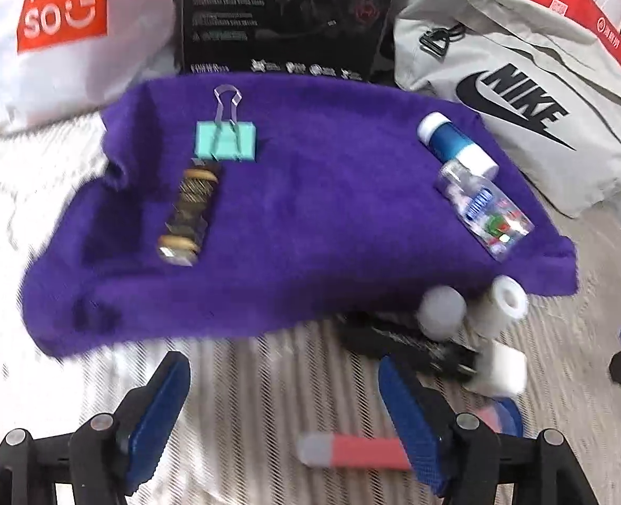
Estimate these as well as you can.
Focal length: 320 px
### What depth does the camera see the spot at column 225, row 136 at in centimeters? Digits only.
21.7

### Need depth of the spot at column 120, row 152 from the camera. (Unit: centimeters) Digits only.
16.6

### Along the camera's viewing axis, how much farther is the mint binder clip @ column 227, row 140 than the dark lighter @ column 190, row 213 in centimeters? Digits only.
4.0

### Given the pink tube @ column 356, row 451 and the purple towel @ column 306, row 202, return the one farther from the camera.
purple towel

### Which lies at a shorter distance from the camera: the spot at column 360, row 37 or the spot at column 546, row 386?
spot at column 546, row 386

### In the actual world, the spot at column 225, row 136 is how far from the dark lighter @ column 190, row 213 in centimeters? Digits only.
7.3

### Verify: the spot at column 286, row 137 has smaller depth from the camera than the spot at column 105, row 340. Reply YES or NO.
NO

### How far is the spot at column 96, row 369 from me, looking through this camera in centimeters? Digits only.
12.9

